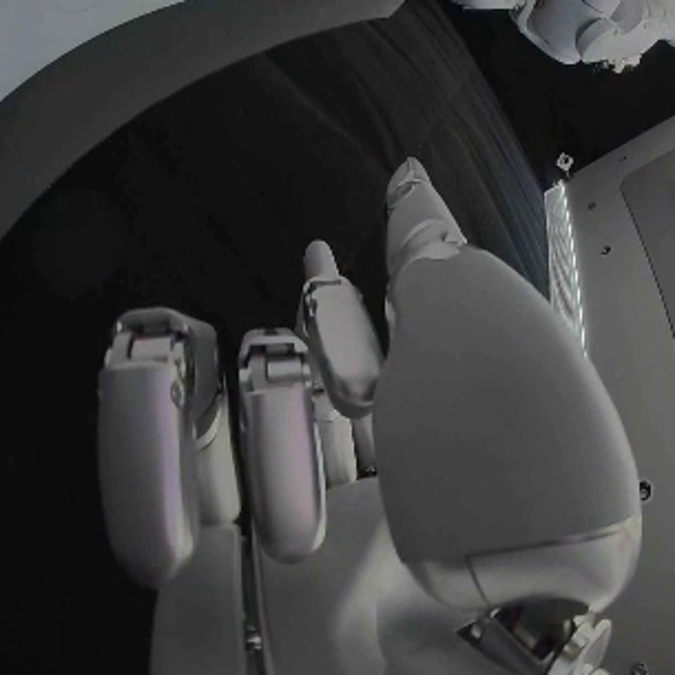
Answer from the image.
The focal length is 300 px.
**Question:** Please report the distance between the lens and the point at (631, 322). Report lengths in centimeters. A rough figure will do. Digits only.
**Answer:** 124

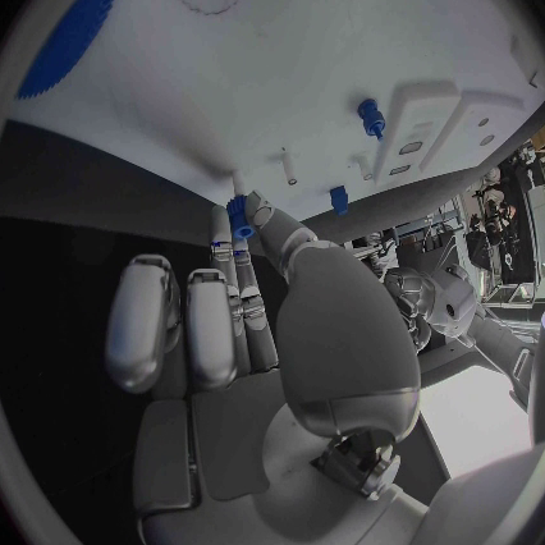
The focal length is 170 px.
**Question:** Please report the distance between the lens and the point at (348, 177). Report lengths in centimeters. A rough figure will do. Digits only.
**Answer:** 16

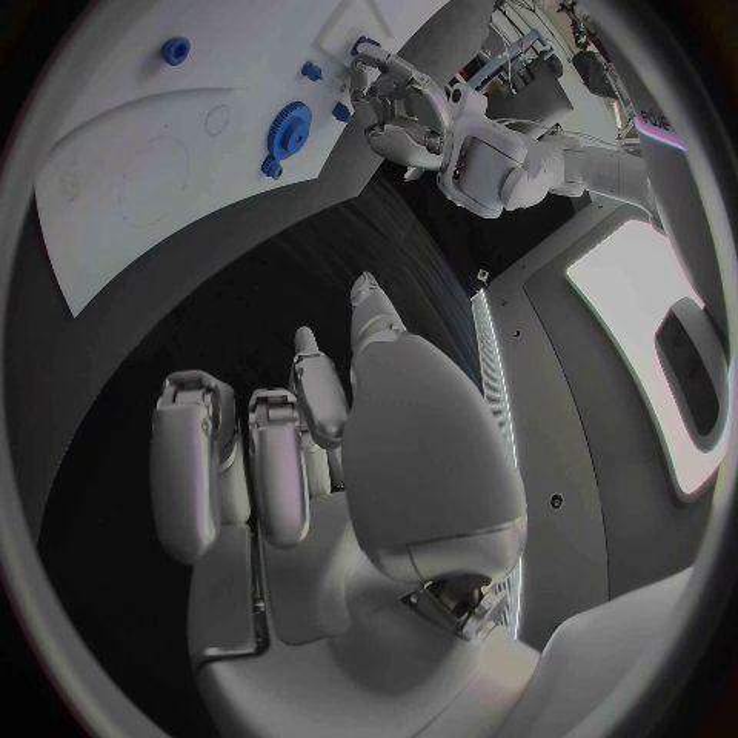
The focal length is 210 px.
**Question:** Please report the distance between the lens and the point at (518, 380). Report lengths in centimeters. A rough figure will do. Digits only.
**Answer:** 169

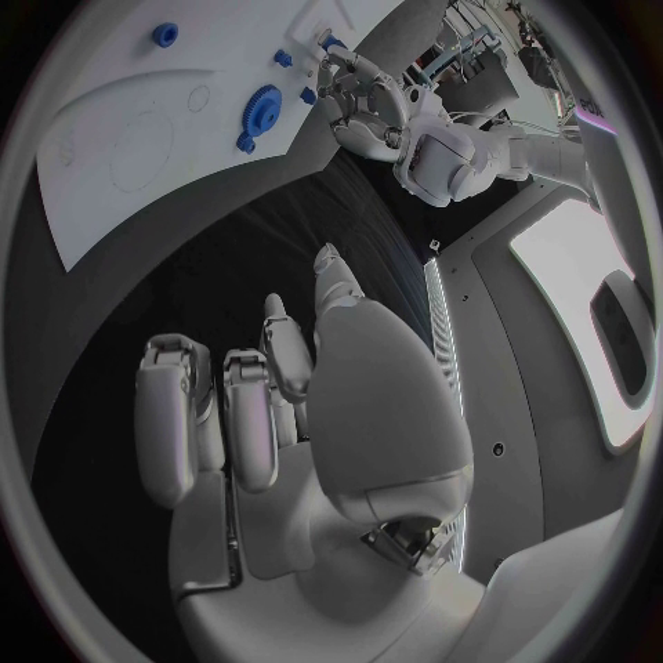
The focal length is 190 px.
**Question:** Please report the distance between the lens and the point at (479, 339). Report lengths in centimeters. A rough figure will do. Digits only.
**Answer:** 155

